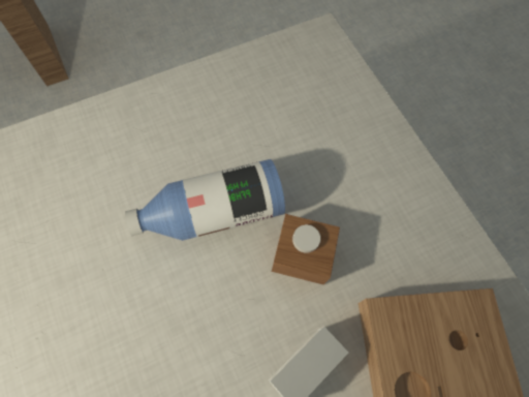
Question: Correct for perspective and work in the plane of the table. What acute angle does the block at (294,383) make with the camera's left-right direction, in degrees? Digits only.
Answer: 43

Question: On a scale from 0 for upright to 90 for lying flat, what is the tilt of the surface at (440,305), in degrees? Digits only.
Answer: 90

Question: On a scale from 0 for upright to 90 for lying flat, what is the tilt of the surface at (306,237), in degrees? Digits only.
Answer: 90

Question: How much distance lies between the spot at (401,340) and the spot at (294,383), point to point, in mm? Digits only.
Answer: 122

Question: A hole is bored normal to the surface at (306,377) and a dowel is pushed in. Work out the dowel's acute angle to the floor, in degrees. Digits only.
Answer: 90

